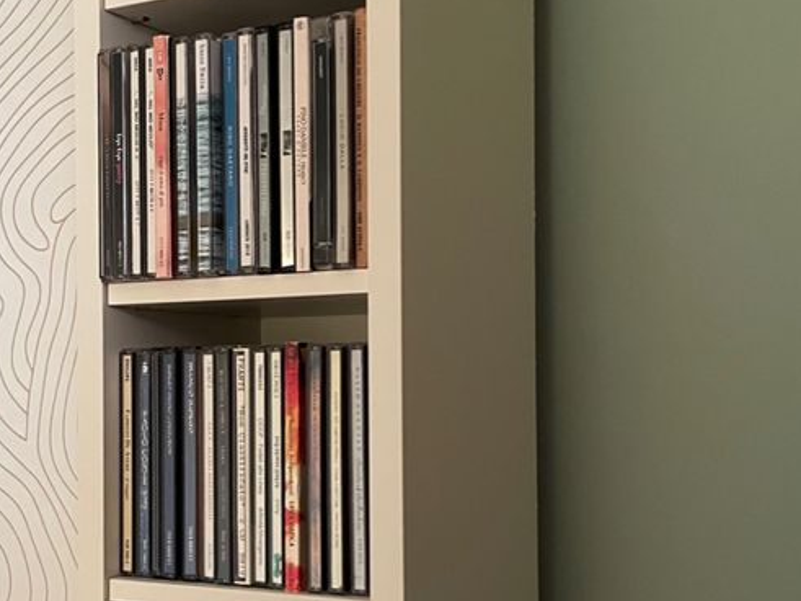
Question: Range to the row of cd case seen at <247, 464> (cm)? Digits only.
Answer: 109.5

Question: Find the depth of the red cd spine seen at <291, 469>. (Unit: cm) Digits only.
Answer: 107.6

Question: From this vantage point, how far off is point <651, 204> (cm)? Digits only.
Answer: 116.2

